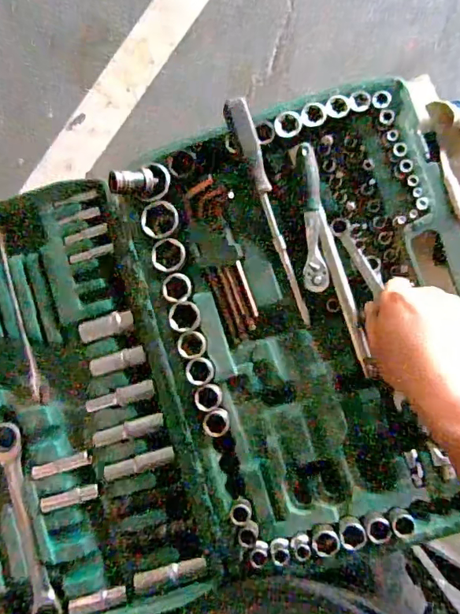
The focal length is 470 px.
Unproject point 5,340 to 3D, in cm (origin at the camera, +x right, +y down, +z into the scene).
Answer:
(-23.9, 3.6, 49.5)

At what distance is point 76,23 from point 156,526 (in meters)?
1.444

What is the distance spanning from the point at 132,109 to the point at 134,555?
1133 mm

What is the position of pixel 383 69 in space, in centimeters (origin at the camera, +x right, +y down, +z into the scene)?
(39.7, -61.2, 122.0)

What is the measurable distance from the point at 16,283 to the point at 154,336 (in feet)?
0.529

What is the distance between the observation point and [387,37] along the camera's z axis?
1214 millimetres

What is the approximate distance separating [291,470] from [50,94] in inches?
48.84

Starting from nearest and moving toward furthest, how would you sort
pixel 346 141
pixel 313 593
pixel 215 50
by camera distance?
pixel 313 593 < pixel 346 141 < pixel 215 50

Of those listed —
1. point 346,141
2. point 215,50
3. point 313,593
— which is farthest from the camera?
point 215,50

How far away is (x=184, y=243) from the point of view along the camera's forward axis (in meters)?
0.477

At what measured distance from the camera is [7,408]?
1.611ft

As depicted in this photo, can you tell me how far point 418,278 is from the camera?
45.7 cm

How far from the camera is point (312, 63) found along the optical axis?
4.084 ft

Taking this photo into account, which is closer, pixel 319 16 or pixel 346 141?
pixel 346 141

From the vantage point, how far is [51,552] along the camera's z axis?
0.476 metres

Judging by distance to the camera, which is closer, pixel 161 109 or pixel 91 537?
pixel 91 537

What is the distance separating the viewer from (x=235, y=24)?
4.073 feet

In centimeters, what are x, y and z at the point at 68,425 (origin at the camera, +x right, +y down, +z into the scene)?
(-16.6, 12.2, 48.3)

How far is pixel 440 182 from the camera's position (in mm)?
462

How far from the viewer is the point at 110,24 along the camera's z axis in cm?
140.1

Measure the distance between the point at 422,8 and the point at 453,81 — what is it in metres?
0.199

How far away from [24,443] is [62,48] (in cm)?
127.0

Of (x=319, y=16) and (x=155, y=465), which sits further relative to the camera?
(x=319, y=16)
